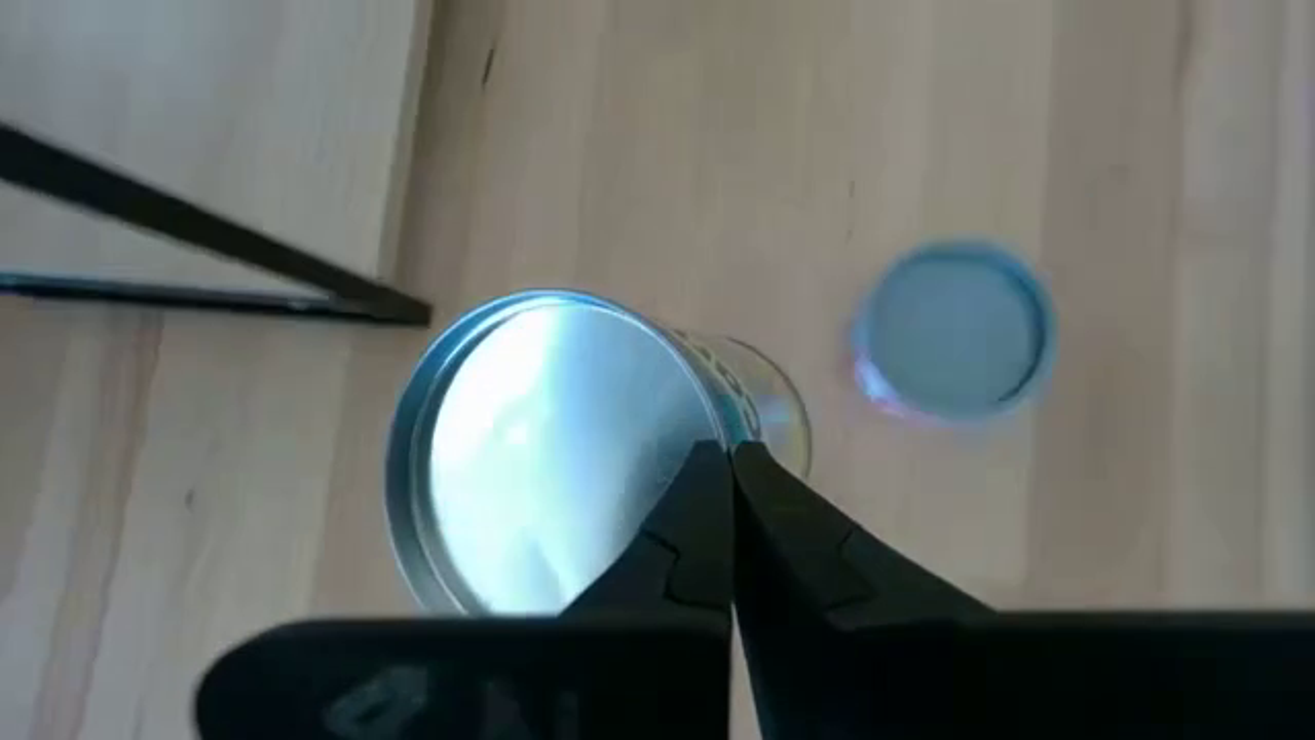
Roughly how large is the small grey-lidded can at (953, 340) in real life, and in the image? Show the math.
Physical size ≈ 6.6 cm
Opposite edges: (944, 241), (962, 423)
Size in the image = sqrt((962 - 944)^2 + (423 - 241)^2) = 183 px
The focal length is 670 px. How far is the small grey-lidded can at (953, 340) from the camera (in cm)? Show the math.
Depth = focal length * physical size / size in the image = 670 * 6.6 / 183 = 24.2 cm
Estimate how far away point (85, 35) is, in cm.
27.7
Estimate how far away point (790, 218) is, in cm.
27.7
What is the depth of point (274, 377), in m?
0.296
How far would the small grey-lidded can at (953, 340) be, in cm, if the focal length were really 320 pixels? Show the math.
Depth = focal length * physical size / size in the image = 320 * 6.6 / 183 = 11.5 cm
